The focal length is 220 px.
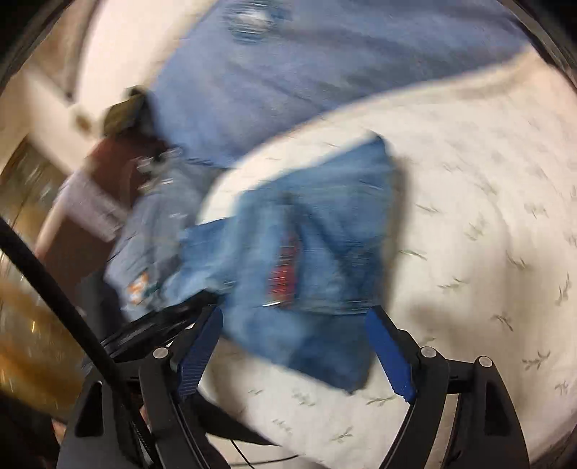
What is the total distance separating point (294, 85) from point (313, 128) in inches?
4.29

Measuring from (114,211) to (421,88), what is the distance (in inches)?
41.77

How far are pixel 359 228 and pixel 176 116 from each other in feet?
2.264

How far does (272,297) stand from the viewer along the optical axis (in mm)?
171

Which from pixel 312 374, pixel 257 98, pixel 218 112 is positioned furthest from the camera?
pixel 218 112

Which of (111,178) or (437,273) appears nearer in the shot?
(437,273)

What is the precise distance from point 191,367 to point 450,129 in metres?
0.337

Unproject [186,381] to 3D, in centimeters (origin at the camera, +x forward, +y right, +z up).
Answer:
(6.4, -3.9, -4.9)

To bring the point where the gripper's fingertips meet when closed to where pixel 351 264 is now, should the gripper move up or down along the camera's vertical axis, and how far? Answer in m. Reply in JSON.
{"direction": "up", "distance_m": 0.023}

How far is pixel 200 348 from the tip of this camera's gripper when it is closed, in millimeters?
63

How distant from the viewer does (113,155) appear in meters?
0.677

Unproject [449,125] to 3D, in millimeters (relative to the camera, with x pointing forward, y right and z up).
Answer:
(202, 206, 160)

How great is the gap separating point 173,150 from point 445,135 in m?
0.796

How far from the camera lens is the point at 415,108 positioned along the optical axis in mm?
249

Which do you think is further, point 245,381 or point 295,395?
point 245,381

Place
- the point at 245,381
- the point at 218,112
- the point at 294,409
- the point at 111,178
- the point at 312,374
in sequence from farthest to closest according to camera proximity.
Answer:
the point at 111,178, the point at 218,112, the point at 245,381, the point at 294,409, the point at 312,374

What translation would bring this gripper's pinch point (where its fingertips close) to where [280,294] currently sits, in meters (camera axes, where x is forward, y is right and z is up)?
(0.040, -0.010, 0.000)

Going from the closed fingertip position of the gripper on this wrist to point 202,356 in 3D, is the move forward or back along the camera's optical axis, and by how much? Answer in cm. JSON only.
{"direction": "back", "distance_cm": 4.8}

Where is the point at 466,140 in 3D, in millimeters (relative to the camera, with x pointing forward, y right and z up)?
(179, 208, 127)

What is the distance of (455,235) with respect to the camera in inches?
5.93

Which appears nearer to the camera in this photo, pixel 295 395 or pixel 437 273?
pixel 437 273

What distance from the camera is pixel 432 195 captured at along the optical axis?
0.180 meters

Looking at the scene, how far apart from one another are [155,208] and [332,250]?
0.591 m

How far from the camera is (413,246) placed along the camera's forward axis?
175 millimetres

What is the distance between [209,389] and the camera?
0.805ft

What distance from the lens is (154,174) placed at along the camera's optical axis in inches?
24.43

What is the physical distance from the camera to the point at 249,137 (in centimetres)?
49.6
